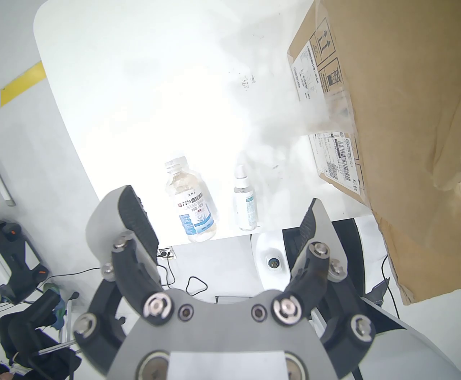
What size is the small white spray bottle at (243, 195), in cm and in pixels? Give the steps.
Actual size: about 13.8 cm
Edges: (240, 164), (248, 230)
Size in pixels = sqrt((248 - 240)^2 + (230 - 164)^2) = 66 px
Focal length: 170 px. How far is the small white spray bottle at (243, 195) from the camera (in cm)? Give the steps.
Distance from the camera = focal length * actual size / size in pixels = 170 * 13.8 / 66 = 35.5 cm
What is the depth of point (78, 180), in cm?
114.2
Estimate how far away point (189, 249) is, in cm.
119.9
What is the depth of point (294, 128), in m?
0.323
